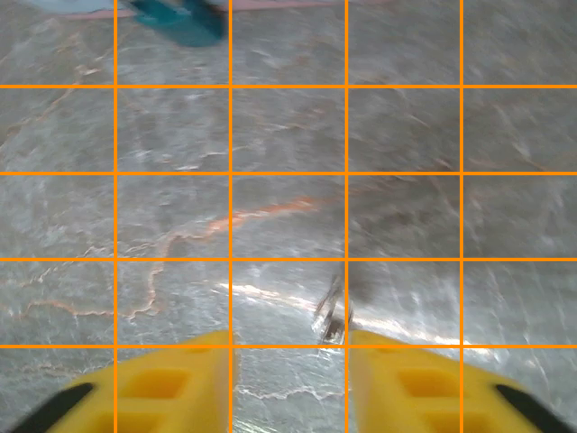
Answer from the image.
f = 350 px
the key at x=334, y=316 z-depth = 148mm.
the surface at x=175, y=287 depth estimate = 174mm.
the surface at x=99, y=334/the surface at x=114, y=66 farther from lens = The surface at x=99, y=334.
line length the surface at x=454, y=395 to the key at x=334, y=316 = 85mm.
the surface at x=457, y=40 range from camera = 118mm.
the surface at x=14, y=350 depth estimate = 225mm.
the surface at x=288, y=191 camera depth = 146mm.
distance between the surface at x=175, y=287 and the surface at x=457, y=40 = 158mm.
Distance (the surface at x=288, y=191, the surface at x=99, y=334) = 141mm.
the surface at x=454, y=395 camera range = 65mm.
